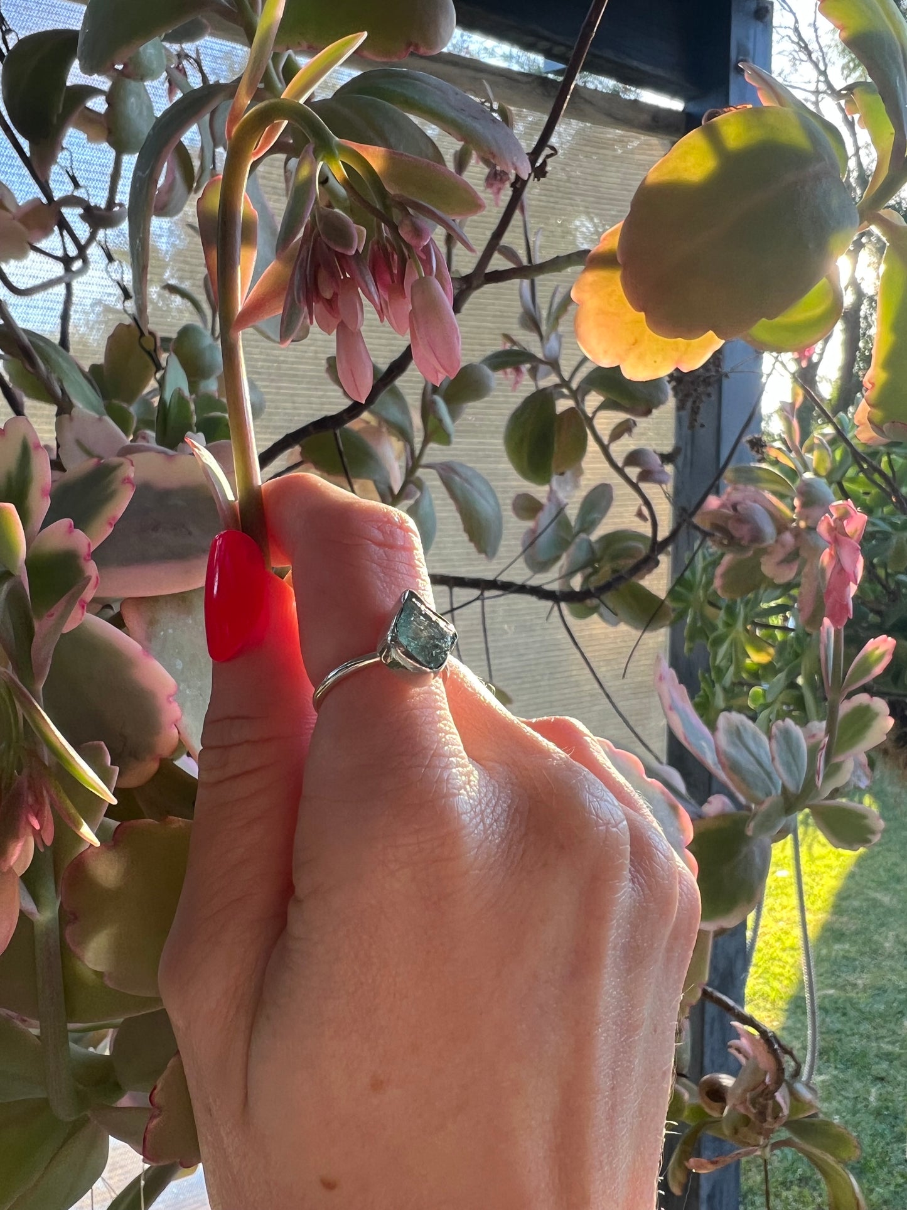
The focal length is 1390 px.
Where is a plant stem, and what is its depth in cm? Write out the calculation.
Location: (52, 986)
Endpoints: (37, 851), (62, 1119)
Span in pixels = sqrt((62 - 37)**2 + (1119 - 851)**2) = 269 px
Actual span ~ 4.1 cm
Depth = focal length * actual span / span in pixels = 1390 * 4.1 / 269 = 21.2 cm
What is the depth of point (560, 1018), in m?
0.201
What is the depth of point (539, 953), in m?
0.200
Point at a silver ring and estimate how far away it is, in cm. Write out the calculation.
Location: (403, 645)
Endpoints: (312, 695), (447, 621)
Span in pixels = sqrt((447 - 312)**2 + (695 - 621)**2) = 154 px
Actual span ~ 2.2 cm
Depth = focal length * actual span / span in pixels = 1390 * 2.2 / 154 = 19.9 cm
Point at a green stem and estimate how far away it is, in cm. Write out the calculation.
Location: (232, 289)
Endpoints: (262, 104), (265, 558)
Span in pixels = sqrt((265 - 262)**2 + (558 - 104)**2) = 454 px
Actual span ~ 6.0 cm
Depth = focal length * actual span / span in pixels = 1390 * 6.0 / 454 = 18.4 cm
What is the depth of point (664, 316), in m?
0.219
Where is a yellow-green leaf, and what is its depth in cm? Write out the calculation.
Location: (734, 225)
Endpoints: (640, 310), (826, 138)
Span in pixels = sqrt((826 - 640)**2 + (310 - 138)**2) = 253 px
Actual span ~ 3.8 cm
Depth = focal length * actual span / span in pixels = 1390 * 3.8 / 253 = 20.9 cm
